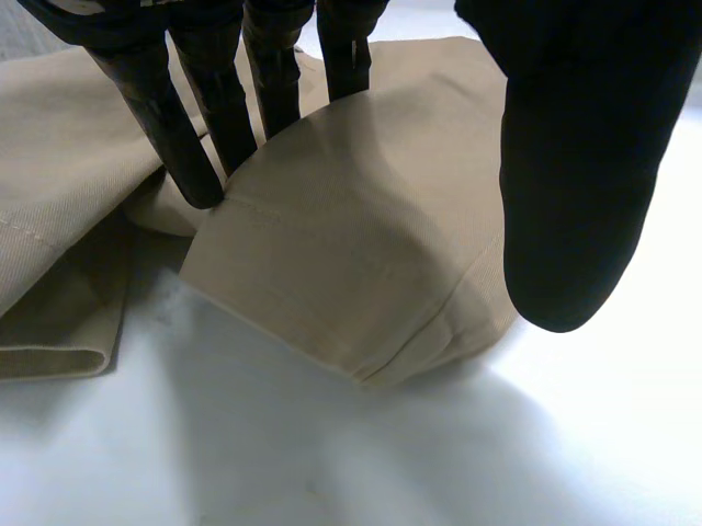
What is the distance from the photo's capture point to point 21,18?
1.977 ft

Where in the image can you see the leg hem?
(351, 251)
